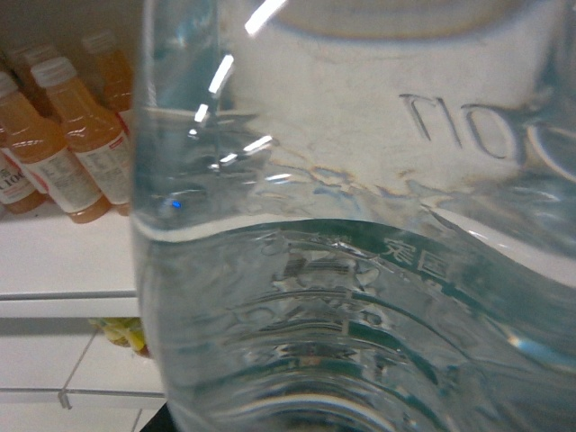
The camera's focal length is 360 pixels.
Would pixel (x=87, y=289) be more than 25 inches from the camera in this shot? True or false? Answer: false
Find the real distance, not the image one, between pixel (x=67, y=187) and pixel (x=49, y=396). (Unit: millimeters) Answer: ~442 millimeters
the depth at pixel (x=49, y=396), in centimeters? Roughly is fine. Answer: ~66 centimeters
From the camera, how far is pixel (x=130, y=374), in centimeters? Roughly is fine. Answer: ~64 centimeters
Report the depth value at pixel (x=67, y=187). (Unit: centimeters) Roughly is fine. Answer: ~46 centimeters
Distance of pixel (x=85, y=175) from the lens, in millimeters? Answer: ~474 millimeters
